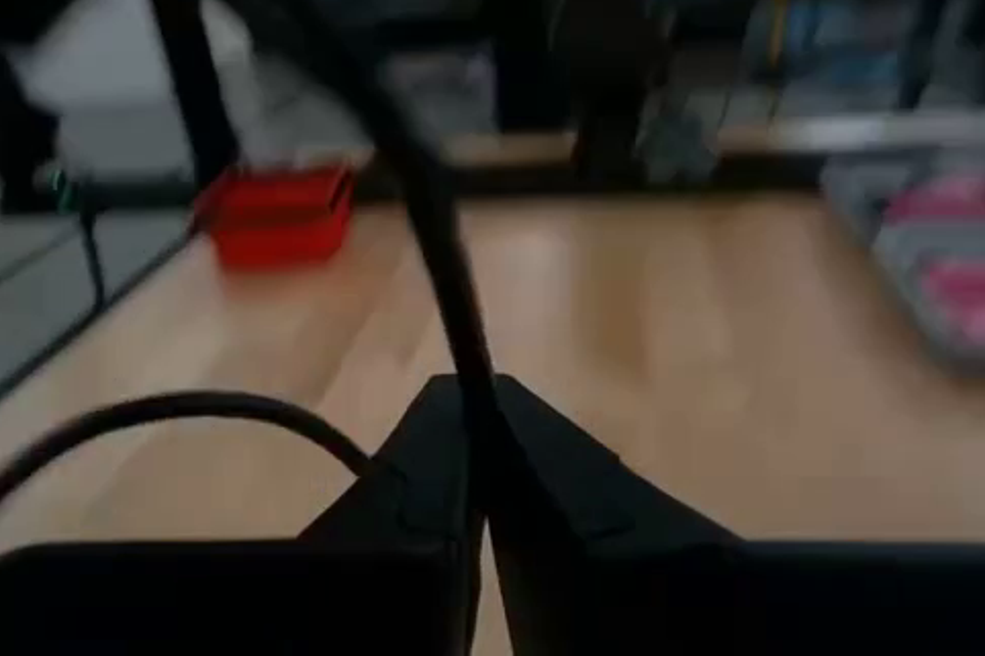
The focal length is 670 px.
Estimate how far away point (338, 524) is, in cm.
6.1
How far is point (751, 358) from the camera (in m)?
0.339
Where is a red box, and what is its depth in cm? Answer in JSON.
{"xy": [276, 215], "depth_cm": 49.0}
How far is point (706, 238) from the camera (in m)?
0.461
